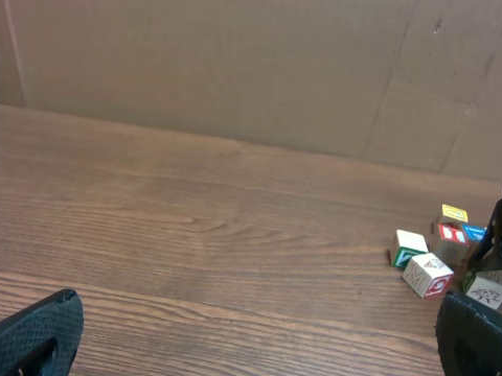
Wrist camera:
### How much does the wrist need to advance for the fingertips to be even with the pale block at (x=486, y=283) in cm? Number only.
18.5

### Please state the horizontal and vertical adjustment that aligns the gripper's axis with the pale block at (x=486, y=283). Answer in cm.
right: 22.8, then down: 15.6

